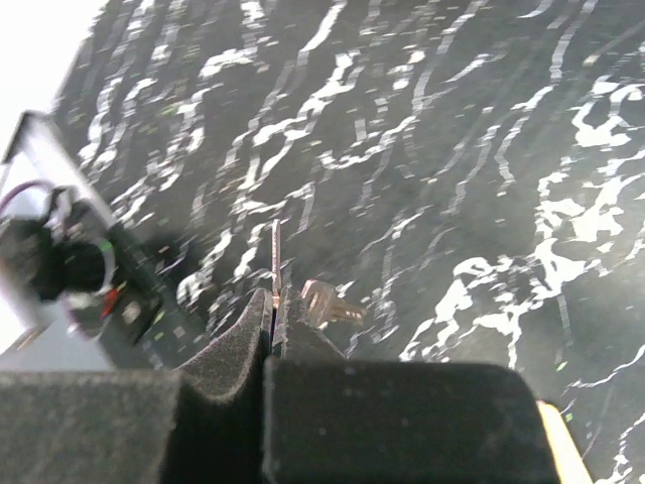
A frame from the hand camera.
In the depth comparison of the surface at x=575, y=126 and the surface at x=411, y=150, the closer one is the surface at x=575, y=126.
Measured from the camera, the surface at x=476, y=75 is 310mm away.
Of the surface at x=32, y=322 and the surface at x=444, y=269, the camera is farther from the surface at x=444, y=269.
